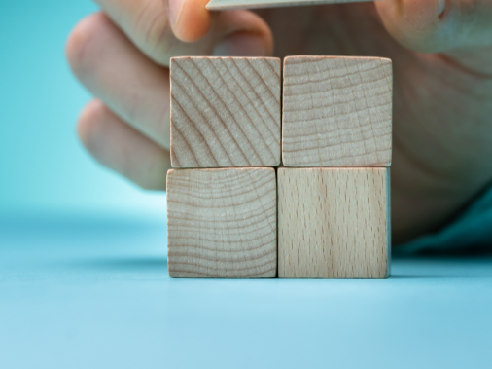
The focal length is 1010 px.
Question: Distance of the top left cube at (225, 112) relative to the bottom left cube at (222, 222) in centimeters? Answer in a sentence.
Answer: The top left cube at (225, 112) lies at a distance from the bottom left cube at (222, 222) of about 2.5 centimeters.

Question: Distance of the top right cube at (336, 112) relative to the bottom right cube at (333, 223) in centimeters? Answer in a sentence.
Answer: The top right cube at (336, 112) lies at a distance from the bottom right cube at (333, 223) of about 2.5 centimeters.

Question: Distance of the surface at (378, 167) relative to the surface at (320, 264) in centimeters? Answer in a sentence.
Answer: The surface at (378, 167) lies at a distance from the surface at (320, 264) of about 2.6 centimeters.

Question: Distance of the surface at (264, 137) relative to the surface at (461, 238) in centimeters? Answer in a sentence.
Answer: The surface at (264, 137) lies at a distance from the surface at (461, 238) of about 13.9 centimeters.

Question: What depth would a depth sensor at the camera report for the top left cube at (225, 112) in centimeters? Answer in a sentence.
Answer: In this image, the depth of the top left cube at (225, 112) is roughly 23.2 centimeters.

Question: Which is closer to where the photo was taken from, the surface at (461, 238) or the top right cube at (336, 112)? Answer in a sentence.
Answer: Of the surface at (461, 238) and the top right cube at (336, 112), the one in front from the camera's view is the top right cube at (336, 112).

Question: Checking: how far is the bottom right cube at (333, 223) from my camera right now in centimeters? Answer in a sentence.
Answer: Seen from the camera, the bottom right cube at (333, 223) lies at a depth of 23.1 centimeters.

